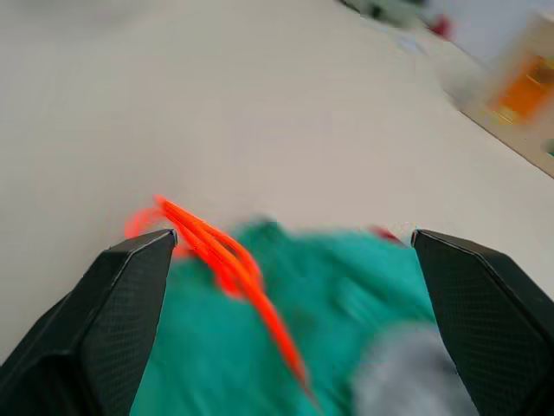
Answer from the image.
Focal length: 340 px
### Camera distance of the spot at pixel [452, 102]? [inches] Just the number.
18.7

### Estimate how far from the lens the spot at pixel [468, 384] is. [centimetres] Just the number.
7.5

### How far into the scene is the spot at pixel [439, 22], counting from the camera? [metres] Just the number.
0.747

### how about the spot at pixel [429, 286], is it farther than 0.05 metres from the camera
Yes

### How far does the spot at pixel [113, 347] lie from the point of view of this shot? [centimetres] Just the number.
6.3

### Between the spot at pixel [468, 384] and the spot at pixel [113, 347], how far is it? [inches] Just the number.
3.0

